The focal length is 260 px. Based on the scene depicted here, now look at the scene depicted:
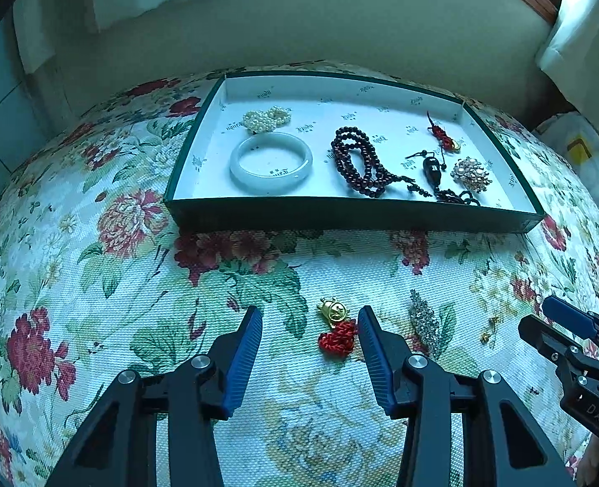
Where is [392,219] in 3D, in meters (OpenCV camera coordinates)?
(0.064, -0.017, 0.169)

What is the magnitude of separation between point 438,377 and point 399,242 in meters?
0.125

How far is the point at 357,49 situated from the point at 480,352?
1.828 feet

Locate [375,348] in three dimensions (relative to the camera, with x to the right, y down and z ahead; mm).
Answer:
(28, 39, 86)

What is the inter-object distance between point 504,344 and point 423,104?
0.997 feet

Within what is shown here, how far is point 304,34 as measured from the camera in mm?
384

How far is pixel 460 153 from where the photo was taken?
0.248 metres

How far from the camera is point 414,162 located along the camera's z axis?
0.227 meters

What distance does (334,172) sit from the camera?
0.209m

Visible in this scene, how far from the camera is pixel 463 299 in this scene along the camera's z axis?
0.510 ft

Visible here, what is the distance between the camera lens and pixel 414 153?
9.24 inches

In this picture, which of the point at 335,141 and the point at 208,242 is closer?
the point at 208,242

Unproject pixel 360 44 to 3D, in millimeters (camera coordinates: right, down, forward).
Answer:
(120, -413, 404)

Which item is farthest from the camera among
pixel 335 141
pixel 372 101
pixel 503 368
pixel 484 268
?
pixel 372 101

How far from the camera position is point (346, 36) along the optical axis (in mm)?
389

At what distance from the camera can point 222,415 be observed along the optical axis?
0.204 feet

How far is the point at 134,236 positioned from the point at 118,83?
475mm

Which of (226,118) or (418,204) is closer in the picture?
(418,204)

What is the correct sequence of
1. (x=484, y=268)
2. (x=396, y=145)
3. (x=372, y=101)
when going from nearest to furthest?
(x=484, y=268), (x=396, y=145), (x=372, y=101)

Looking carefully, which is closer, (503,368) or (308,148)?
(503,368)

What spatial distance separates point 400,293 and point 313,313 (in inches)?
2.34

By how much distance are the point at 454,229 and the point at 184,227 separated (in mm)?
206

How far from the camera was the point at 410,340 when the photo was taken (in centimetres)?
14.0
